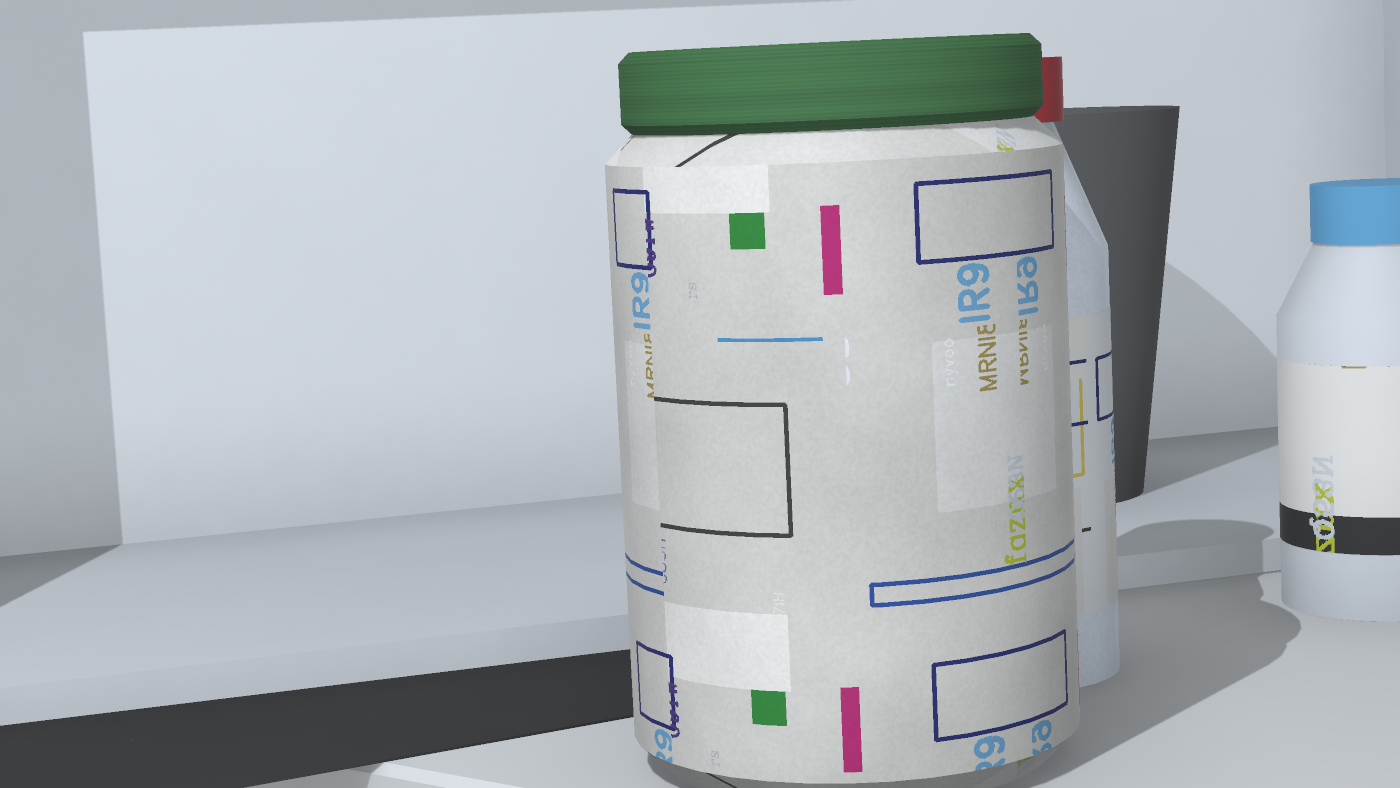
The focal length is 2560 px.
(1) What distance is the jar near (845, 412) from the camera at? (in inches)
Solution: I'd estimate 17.1 inches.
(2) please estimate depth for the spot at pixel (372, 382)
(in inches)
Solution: 28.1 inches or so.
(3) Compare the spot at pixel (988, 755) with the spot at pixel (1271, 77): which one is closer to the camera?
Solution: It looks like the spot at pixel (988, 755) is nearer.
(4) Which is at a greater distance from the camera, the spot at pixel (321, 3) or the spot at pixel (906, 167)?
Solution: The spot at pixel (321, 3), by depth.
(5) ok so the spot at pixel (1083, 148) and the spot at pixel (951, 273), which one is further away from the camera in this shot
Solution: The spot at pixel (1083, 148) is more distant.
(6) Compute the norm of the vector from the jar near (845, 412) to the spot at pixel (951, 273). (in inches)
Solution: Best guess: 1.2 inches.
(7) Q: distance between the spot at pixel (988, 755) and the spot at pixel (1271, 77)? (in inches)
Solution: About 15.8 inches.
